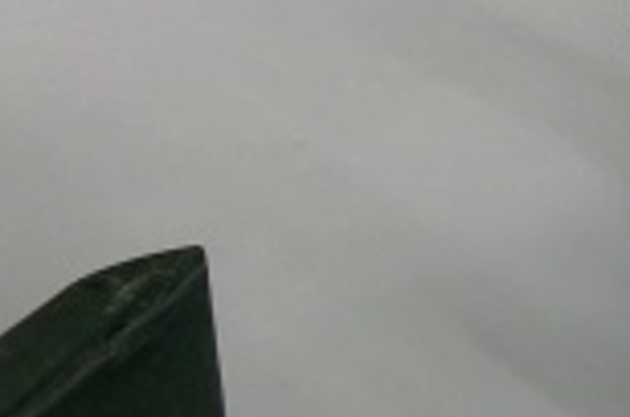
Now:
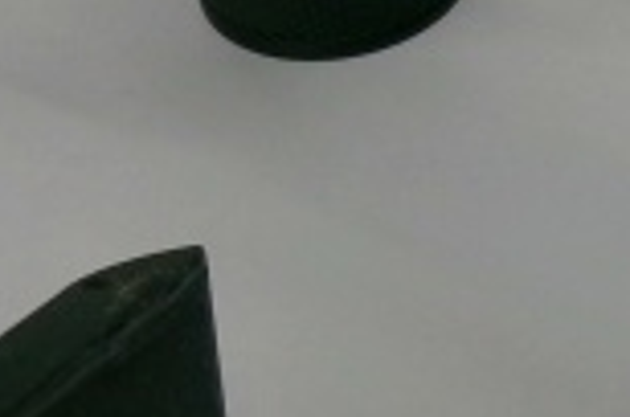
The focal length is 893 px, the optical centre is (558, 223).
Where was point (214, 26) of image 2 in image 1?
out of view
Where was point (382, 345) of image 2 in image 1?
out of view
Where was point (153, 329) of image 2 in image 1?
on the gripper
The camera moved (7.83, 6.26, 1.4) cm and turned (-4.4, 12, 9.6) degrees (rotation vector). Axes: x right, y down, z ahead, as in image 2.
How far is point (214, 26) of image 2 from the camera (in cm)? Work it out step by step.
In image 1: out of view, so can't triangulate
Depth by eye ≈ 26.0 cm
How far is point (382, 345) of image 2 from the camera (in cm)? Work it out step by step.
In image 1: out of view, so can't triangulate
Depth by eye ≈ 19.1 cm
